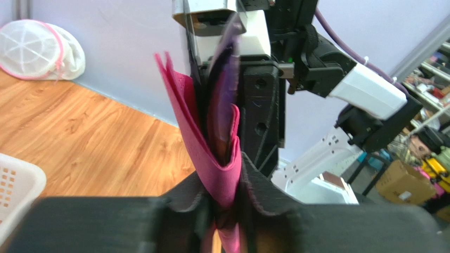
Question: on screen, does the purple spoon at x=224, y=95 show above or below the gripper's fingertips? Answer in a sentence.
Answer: The purple spoon at x=224, y=95 appears above the gripper's fingertips in the photo.

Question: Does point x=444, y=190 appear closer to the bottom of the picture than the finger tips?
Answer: Yes.

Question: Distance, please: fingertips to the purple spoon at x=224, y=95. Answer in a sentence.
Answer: Right now, the purple spoon at x=224, y=95 is 2.8 in from the gripper tips.

